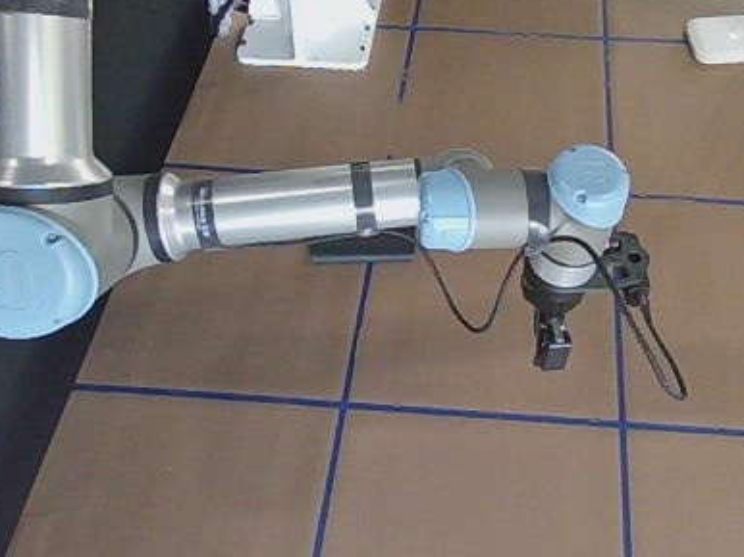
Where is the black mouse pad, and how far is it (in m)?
(359, 247), 1.151 m
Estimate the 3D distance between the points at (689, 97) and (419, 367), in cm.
73.8
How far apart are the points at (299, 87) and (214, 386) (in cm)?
60.6
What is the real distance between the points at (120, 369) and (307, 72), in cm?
64.6
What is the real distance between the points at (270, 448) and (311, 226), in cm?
40.6
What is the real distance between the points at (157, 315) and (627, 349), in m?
0.726
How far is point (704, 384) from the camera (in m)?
1.040
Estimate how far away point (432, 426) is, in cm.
100.3
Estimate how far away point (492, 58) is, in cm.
143.0
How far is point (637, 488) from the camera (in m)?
0.956
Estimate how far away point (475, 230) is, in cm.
64.5
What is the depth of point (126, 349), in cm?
107.1
